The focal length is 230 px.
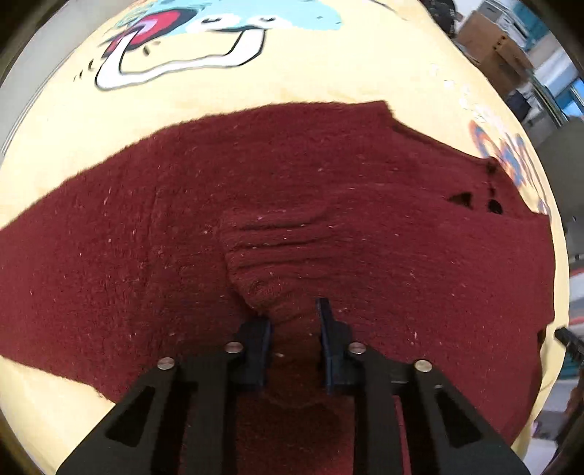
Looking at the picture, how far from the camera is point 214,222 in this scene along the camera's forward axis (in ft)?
0.394

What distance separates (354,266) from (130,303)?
133 millimetres

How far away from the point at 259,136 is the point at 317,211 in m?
0.063

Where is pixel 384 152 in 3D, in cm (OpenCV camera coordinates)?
(6.6, -6.9, 14.6)

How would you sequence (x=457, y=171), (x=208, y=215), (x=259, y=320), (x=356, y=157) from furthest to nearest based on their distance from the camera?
1. (x=457, y=171)
2. (x=356, y=157)
3. (x=208, y=215)
4. (x=259, y=320)

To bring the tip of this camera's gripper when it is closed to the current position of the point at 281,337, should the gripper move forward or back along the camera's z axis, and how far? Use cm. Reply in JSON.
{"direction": "back", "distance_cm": 2.4}

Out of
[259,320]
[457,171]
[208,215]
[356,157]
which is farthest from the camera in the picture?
[457,171]

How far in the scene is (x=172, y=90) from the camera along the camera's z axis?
151 mm

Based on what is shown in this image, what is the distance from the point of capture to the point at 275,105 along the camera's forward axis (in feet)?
0.458

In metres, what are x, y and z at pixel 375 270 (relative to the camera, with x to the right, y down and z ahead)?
(0.048, 0.014, 0.127)

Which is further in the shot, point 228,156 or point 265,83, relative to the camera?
point 265,83

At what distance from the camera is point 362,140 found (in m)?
0.143

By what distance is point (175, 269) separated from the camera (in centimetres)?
11.2

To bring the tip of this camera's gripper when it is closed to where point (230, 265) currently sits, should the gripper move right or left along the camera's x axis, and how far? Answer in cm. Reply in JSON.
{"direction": "left", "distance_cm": 3.3}

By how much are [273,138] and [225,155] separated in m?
0.033

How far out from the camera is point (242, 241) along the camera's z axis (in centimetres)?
11.8

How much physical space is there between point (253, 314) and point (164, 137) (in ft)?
0.427

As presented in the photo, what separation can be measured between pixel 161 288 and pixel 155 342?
1.24 inches

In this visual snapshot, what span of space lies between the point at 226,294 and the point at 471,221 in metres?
0.201

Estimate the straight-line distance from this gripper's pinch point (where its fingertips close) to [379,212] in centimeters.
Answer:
7.8

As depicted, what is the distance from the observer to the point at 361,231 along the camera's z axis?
129mm

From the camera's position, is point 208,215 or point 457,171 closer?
point 208,215

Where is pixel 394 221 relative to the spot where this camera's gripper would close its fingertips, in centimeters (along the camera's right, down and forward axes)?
(6.4, -5.1, 0.3)

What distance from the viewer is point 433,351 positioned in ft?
0.401

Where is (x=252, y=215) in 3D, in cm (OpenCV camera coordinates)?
(-2.3, -1.8, 12.3)

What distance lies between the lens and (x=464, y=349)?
0.416ft
